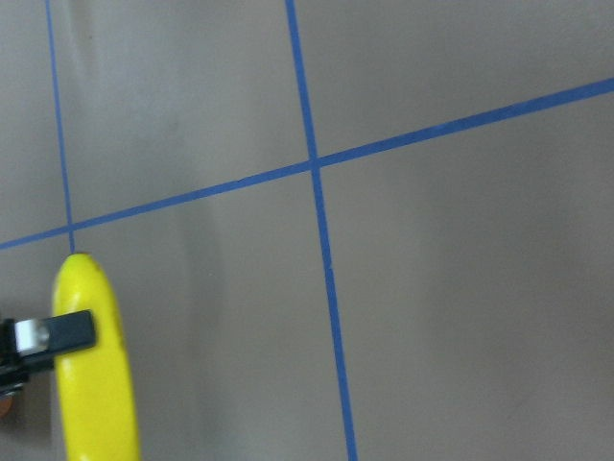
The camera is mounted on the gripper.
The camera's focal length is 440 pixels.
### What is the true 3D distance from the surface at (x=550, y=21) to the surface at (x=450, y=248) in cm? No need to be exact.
About 20 centimetres.

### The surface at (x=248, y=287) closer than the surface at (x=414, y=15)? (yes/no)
No.

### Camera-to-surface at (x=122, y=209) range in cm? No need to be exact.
About 58 centimetres.

